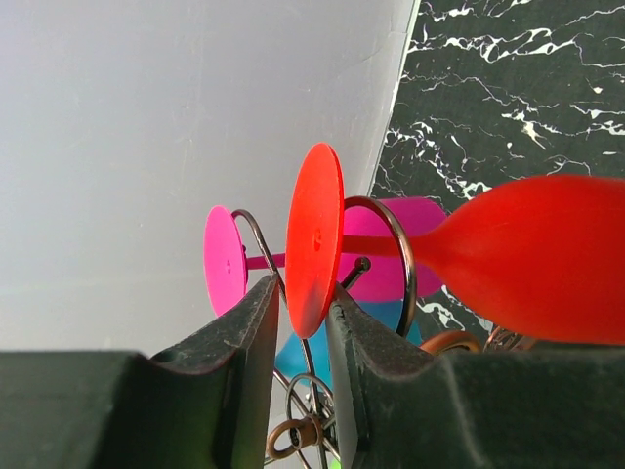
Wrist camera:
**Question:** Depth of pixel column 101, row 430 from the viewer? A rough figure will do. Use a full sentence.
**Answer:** Pixel column 101, row 430 lies at roughly 0.03 meters from the camera.

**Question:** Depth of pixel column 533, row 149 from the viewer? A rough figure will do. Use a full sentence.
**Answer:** Pixel column 533, row 149 lies at roughly 0.40 meters from the camera.

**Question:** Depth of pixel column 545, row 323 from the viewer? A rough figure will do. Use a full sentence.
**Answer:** Pixel column 545, row 323 lies at roughly 0.16 meters from the camera.

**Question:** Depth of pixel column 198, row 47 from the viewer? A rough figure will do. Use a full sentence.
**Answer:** Pixel column 198, row 47 lies at roughly 0.45 meters from the camera.

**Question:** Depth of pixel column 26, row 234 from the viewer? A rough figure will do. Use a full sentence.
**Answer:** Pixel column 26, row 234 lies at roughly 0.45 meters from the camera.

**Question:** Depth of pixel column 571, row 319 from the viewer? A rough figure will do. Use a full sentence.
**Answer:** Pixel column 571, row 319 lies at roughly 0.15 meters from the camera.

